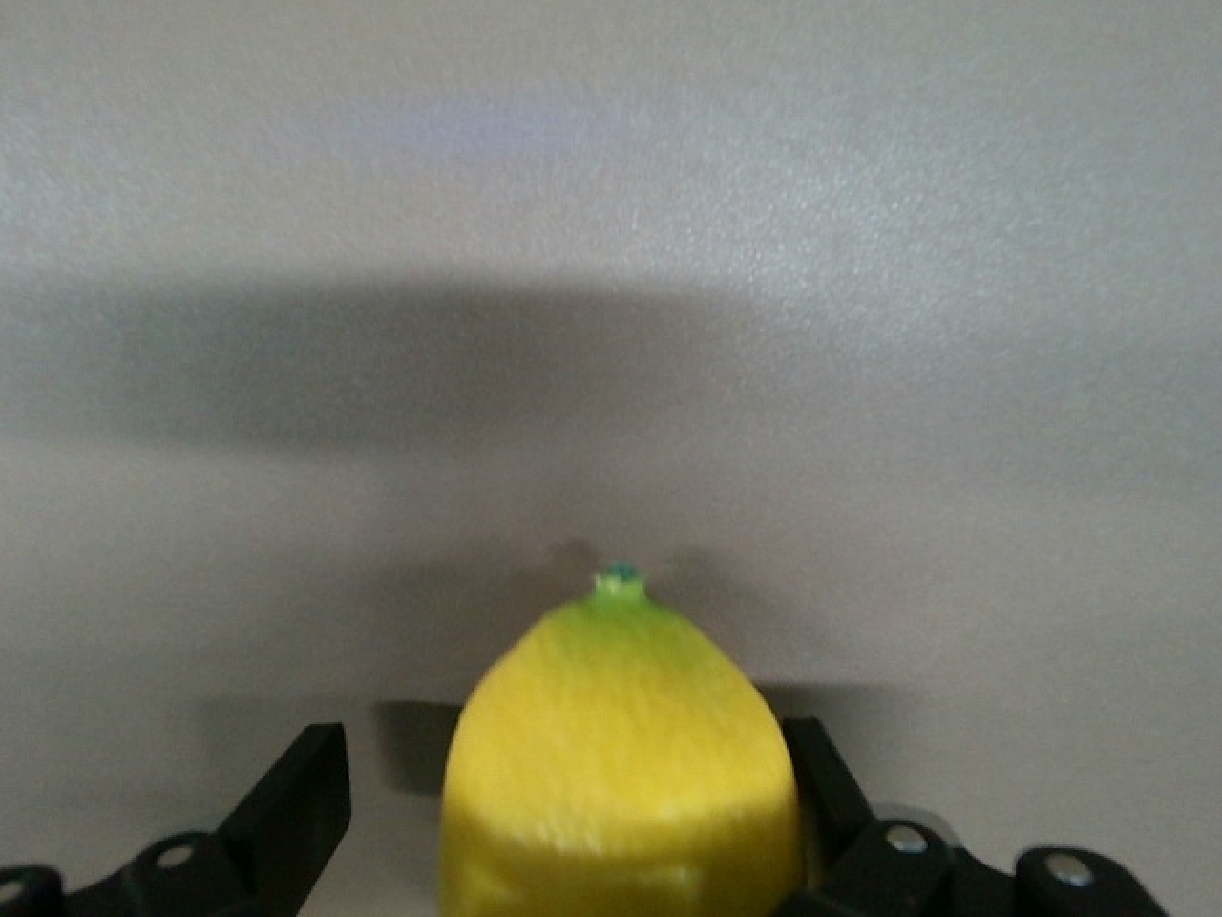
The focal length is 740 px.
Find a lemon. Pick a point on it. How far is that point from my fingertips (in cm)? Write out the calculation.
Where the fingertips would meet: pixel (566, 730), depth ≈ 16.4 cm
Lemon: pixel (621, 772), depth ≈ 10.5 cm
Ahead = object depth − fingertip depth = 10.5 − 16.4 = -5.9 cm
Right of the fingertips ≈ 1.2 cm
Down from the fingertips ≈ -1.5 cm
Straight-line distance = √(ahead² + right² + down²) = √((-5.9)² + 1.2² + (-1.5)²) = 6.2 cm
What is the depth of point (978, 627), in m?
0.146
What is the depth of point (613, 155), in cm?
12.8
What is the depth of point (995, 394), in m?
0.136
